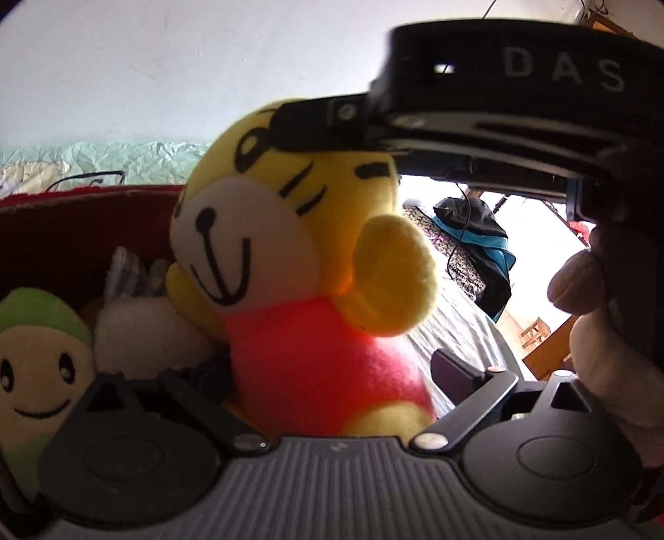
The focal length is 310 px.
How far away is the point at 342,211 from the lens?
0.361 ft

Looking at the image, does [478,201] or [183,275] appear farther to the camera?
[478,201]

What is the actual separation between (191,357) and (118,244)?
0.102m

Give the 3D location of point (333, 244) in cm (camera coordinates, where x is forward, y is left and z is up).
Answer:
(11.3, 0.3, 1.2)

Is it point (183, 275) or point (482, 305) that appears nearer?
point (183, 275)

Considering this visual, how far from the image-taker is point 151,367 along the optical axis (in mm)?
111

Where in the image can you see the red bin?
[62,224]

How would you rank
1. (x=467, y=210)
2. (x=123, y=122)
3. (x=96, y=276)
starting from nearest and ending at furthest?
(x=96, y=276) < (x=123, y=122) < (x=467, y=210)

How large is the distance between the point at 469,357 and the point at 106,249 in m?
0.452

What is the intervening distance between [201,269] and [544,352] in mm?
1254

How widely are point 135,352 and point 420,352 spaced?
336 mm

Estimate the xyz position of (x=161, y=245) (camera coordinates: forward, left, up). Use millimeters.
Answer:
(186, 124, 22)

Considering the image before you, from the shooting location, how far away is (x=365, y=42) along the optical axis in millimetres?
539

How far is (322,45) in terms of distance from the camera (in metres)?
0.497

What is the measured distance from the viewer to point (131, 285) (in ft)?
0.497

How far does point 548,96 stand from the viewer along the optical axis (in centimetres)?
3.3

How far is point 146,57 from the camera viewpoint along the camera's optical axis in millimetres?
325

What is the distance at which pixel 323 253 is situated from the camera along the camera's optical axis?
4.48 inches
